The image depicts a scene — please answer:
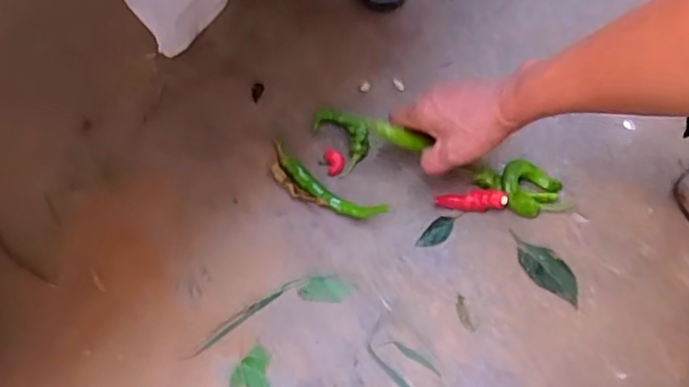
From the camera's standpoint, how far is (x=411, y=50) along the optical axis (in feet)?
2.222

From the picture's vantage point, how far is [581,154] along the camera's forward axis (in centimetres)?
62.9

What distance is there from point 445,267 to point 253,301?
0.175 metres

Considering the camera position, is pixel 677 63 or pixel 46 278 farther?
pixel 46 278

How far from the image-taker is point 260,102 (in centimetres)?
64.0

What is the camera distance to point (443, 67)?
67.3cm

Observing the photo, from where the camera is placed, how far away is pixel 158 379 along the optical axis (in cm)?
50.7

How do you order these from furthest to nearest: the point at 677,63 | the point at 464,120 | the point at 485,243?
the point at 485,243, the point at 464,120, the point at 677,63

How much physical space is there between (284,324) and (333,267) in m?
0.069

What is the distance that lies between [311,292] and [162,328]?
13.1 cm

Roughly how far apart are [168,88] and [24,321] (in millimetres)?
262

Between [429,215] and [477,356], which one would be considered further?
[429,215]

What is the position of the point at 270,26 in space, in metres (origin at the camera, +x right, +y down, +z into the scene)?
(-0.081, -0.182, 0.678)

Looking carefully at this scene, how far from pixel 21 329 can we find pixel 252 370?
0.641 feet

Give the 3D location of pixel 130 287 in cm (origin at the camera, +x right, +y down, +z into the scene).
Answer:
(-18.7, 8.2, 54.5)

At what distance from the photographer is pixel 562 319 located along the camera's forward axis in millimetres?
542

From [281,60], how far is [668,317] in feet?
1.469

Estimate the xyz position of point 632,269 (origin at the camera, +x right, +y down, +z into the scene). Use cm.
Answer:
(26.5, 7.0, 57.1)

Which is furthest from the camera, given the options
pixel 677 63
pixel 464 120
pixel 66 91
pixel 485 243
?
pixel 66 91

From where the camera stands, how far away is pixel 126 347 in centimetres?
51.8

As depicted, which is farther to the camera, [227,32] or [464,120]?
[227,32]

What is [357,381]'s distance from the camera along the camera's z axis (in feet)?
1.707

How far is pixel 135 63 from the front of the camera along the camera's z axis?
0.657 meters
